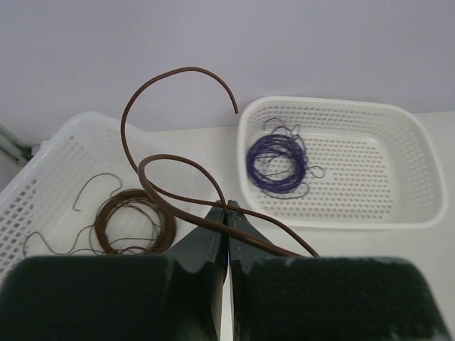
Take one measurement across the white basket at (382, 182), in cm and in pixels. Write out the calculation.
Actual size ≈ 35.9 cm
Edge pixels: (237, 159), (440, 167)
Size in pixels = √((440 − 237)² + (167 − 159)²) = 203 px
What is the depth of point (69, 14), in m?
0.32
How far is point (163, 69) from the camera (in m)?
0.41
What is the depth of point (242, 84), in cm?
47.3
